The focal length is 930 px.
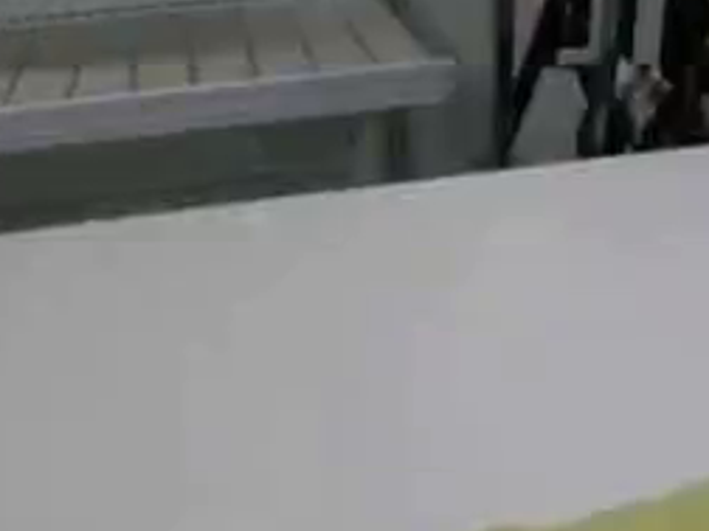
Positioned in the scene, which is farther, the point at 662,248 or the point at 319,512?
the point at 662,248

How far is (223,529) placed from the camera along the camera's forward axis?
0.253m

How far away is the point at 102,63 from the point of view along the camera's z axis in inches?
38.58

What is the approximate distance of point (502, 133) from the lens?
0.846 metres

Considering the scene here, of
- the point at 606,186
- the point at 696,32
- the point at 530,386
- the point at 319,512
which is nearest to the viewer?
the point at 319,512

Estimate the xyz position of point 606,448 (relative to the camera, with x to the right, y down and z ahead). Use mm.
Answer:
(76, 55, 273)

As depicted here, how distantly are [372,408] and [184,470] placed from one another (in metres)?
0.063

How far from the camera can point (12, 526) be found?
0.260 meters

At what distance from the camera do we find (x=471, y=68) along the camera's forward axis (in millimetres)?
872

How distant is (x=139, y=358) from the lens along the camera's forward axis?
34.1cm

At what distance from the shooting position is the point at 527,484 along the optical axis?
26.1cm

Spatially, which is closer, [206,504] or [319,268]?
[206,504]

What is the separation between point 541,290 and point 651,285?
0.044 m

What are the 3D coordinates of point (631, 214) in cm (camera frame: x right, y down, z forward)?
(12.9, -2.3, 42.9)

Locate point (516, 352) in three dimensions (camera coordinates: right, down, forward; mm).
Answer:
(58, 31, 327)

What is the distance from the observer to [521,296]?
0.364 metres

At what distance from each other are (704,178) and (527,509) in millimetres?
275

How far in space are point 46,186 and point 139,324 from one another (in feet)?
3.070

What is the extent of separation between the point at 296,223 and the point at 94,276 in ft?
0.310

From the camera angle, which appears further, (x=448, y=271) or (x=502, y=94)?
(x=502, y=94)

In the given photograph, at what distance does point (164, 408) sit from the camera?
0.309 metres

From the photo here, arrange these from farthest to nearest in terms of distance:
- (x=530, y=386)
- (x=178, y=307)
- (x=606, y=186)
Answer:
1. (x=606, y=186)
2. (x=178, y=307)
3. (x=530, y=386)

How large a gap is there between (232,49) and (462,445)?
0.794 meters
